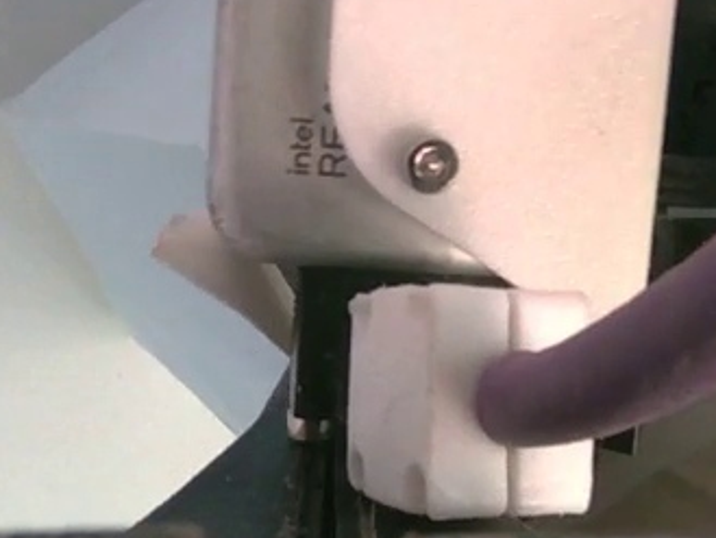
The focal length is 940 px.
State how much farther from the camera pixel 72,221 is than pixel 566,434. Pixel 72,221 sits 0.305m further back.
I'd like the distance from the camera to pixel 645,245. 0.092m, roughly.
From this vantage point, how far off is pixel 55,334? Pixel 55,334 sits about 0.378m away.
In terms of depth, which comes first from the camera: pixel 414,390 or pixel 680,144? Going with pixel 414,390.
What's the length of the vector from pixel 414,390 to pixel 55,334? roughly 0.320m
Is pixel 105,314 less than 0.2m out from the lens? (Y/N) N.
